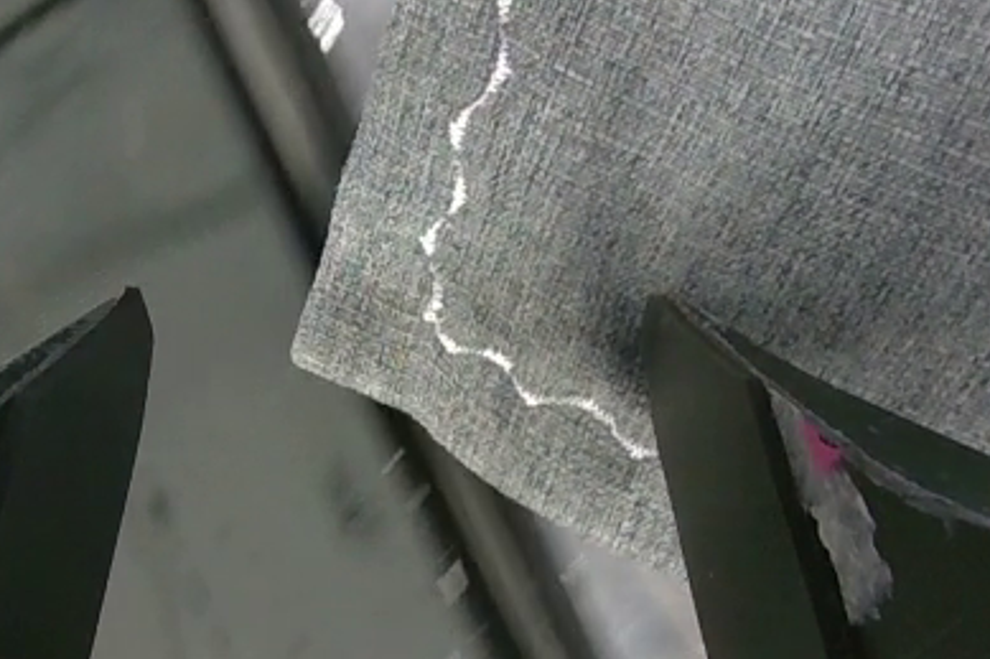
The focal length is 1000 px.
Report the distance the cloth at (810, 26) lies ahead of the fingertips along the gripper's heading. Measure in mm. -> 23 mm
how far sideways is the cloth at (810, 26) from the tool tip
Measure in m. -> right: 0.057 m
